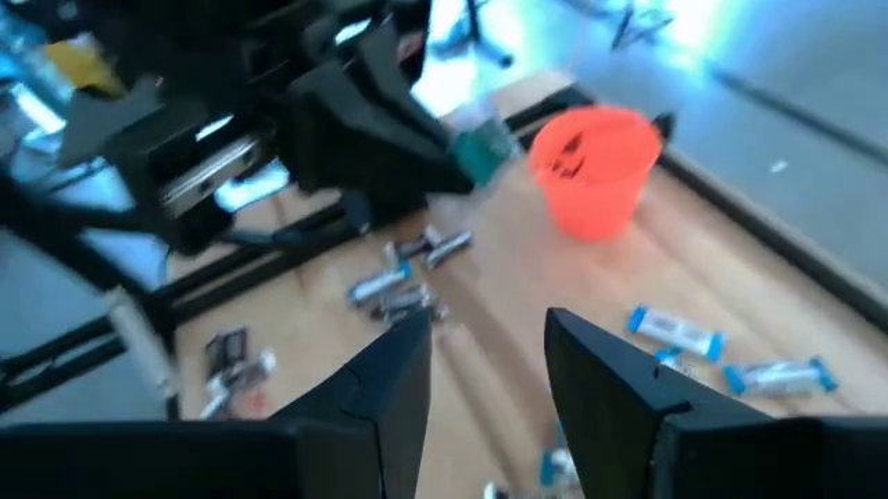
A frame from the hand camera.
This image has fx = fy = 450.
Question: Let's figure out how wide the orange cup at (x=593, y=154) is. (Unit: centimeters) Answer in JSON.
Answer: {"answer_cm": 14.5}

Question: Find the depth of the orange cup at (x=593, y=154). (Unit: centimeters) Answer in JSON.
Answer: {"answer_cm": 62.8}

